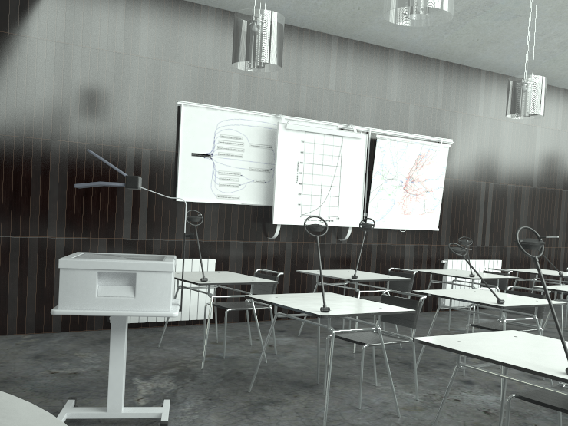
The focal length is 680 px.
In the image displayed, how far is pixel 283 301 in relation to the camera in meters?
4.23

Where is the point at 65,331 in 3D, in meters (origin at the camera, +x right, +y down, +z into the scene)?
(-2.02, 1.10, 6.36)

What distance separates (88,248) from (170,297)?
3206 mm

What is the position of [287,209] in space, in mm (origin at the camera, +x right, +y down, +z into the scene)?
(39, -31, 7297)

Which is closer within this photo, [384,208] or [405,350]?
[405,350]

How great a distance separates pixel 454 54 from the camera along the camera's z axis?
8.64m

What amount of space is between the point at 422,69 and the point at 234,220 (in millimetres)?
3247

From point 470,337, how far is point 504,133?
679 cm

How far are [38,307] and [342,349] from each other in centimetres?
277

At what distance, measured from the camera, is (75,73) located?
636 centimetres

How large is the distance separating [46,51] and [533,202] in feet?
22.4

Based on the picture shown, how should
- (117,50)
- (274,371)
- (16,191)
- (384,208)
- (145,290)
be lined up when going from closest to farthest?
(145,290) → (274,371) → (16,191) → (117,50) → (384,208)

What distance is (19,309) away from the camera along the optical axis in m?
6.14

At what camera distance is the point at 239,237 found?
726cm

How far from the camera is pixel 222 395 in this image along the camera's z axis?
173 inches

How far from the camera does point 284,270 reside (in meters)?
7.57

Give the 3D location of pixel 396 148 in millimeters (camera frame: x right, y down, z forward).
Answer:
(1351, -773, 8158)

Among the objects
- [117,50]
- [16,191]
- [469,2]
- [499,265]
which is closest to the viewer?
[16,191]

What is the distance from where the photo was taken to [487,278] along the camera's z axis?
667cm

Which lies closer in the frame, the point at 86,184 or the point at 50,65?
the point at 86,184

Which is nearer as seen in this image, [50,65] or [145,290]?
[145,290]

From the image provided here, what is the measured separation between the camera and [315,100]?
773cm

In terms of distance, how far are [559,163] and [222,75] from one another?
18.4 ft
